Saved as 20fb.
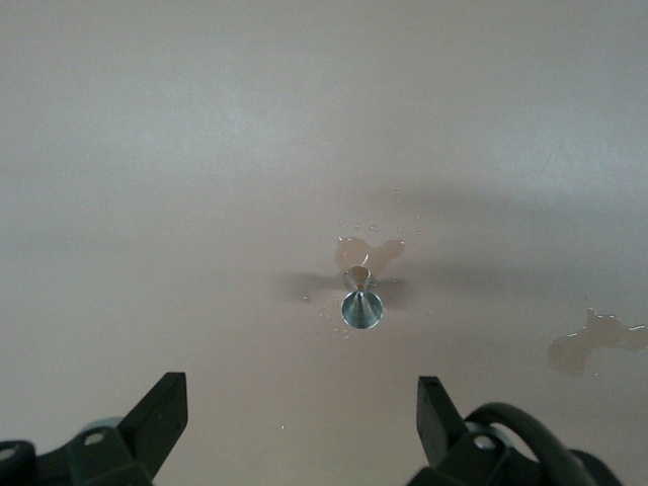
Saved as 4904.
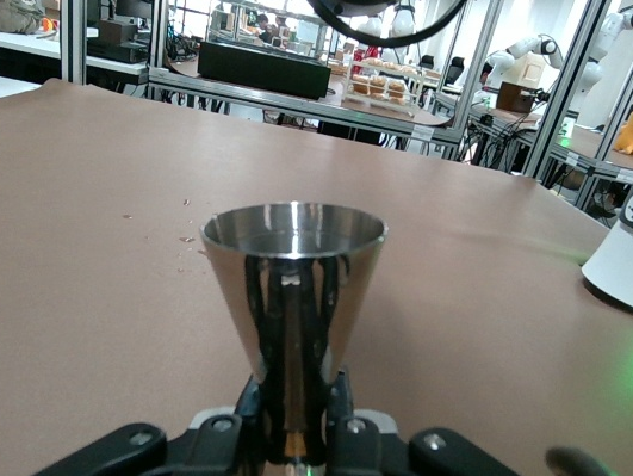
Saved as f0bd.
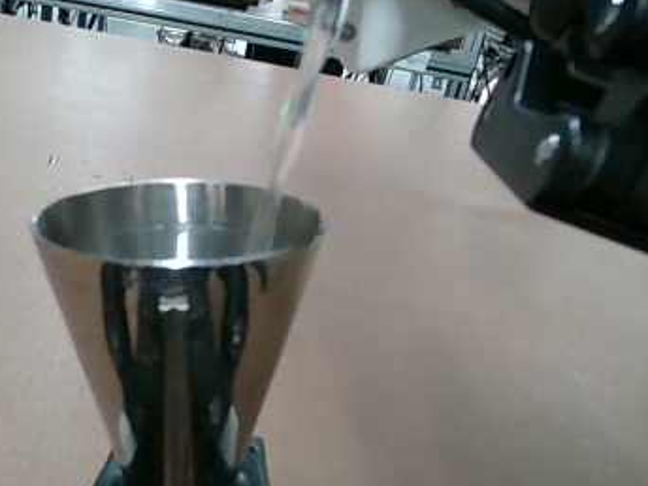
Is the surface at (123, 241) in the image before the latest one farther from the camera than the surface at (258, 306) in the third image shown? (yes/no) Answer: Yes.
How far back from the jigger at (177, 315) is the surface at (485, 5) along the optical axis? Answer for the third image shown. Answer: 103 millimetres.
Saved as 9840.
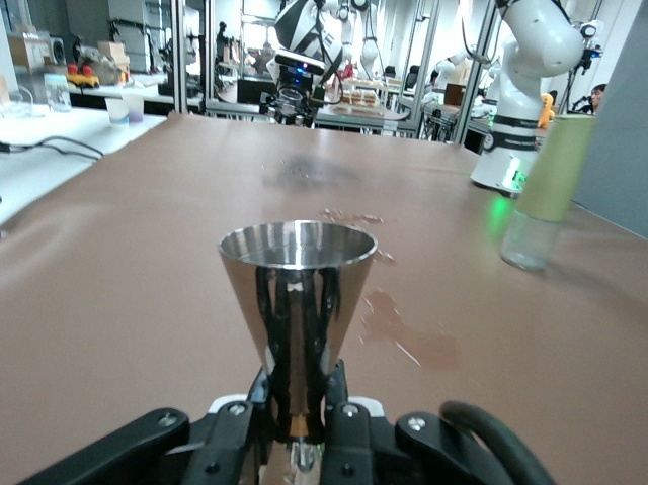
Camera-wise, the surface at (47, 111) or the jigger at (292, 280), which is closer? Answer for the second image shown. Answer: The jigger at (292, 280).
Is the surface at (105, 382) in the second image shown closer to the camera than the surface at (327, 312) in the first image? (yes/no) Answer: Yes.
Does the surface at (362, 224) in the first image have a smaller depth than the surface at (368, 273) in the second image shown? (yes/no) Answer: No.
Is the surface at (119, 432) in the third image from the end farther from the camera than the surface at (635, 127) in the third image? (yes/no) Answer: No.
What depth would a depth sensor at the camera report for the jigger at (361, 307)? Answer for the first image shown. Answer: 456 millimetres.
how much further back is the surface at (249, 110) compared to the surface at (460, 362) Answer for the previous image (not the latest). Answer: 425 millimetres.
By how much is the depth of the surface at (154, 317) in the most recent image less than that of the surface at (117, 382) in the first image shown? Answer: 208 millimetres.
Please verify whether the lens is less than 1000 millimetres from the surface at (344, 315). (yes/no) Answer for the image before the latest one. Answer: Yes.
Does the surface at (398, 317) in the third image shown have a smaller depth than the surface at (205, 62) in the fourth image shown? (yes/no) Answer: Yes.
